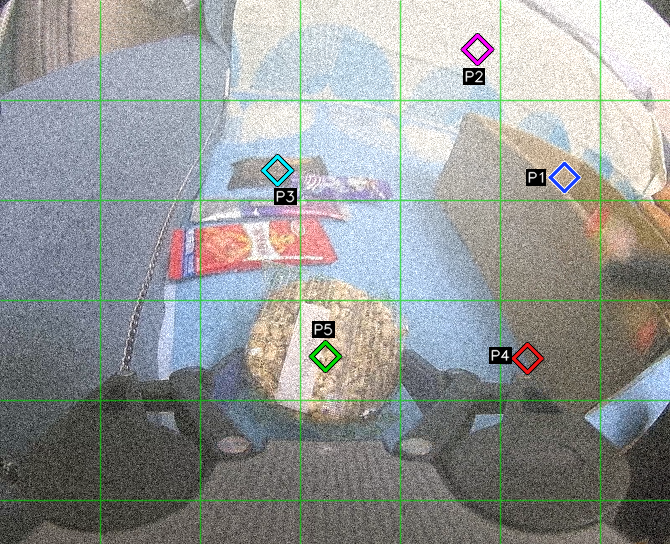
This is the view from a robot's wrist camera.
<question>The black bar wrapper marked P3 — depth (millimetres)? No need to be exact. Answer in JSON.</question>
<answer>{"result_mm": 345}</answer>
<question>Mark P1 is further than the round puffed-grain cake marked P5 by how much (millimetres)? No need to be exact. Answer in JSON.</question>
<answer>{"result_mm": 262}</answer>
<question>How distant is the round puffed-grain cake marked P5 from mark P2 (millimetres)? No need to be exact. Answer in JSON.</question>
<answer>{"result_mm": 720}</answer>
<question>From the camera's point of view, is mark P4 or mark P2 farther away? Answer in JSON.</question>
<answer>{"result": "mark P2"}</answer>
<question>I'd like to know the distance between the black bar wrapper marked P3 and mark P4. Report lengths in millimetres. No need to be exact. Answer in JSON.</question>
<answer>{"result_mm": 331}</answer>
